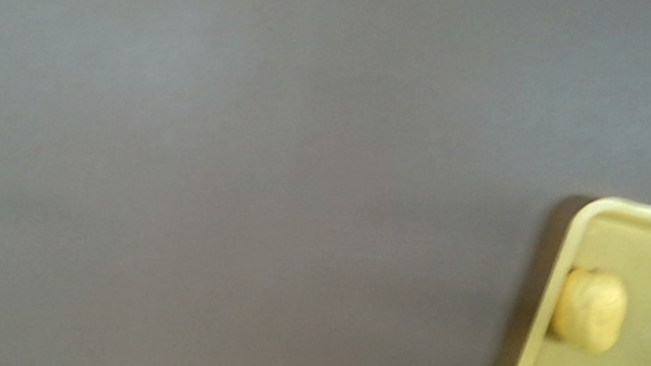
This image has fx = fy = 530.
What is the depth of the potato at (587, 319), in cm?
56.4
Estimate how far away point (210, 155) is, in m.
0.596
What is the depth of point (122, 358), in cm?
65.6
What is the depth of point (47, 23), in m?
0.590
